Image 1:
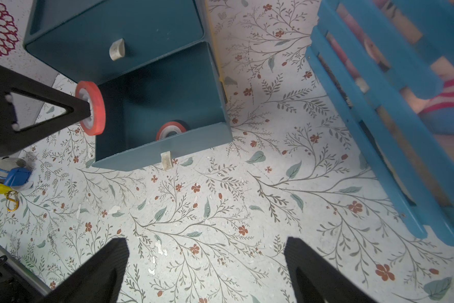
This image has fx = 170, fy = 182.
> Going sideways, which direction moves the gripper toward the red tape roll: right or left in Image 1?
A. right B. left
B. left
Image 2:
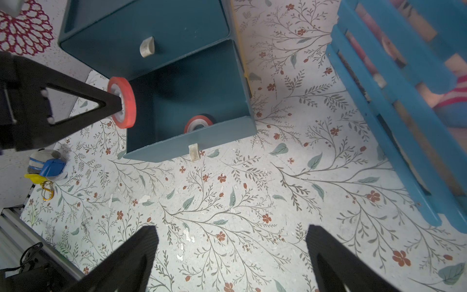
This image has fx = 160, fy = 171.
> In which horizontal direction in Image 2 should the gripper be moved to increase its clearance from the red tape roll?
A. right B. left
A. right
